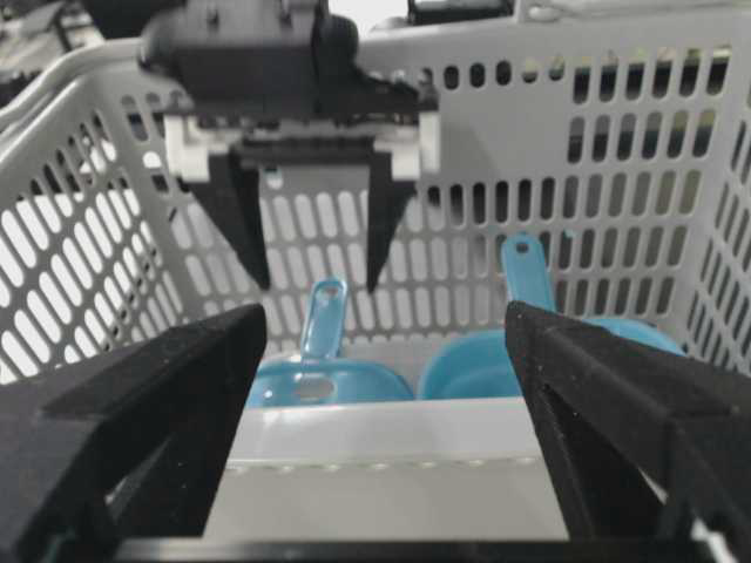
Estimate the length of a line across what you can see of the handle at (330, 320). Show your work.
Physical size ≈ 2.5 cm
Endpoints: (307, 315), (344, 323)
Size in pixels = √((344 − 307)² + (323 − 315)²) = 38 px
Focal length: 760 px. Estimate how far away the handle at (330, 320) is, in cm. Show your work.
Depth = focal length × physical size ÷ size in pixels = 760 × 2.5 ÷ 38 = 50.0 cm
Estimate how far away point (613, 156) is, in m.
0.47
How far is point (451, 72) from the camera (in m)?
0.45
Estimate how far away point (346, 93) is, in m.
0.32
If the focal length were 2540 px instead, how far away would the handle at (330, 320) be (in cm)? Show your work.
Depth = focal length × physical size ÷ size in pixels = 2540 × 2.5 ÷ 38 = 167.1 cm
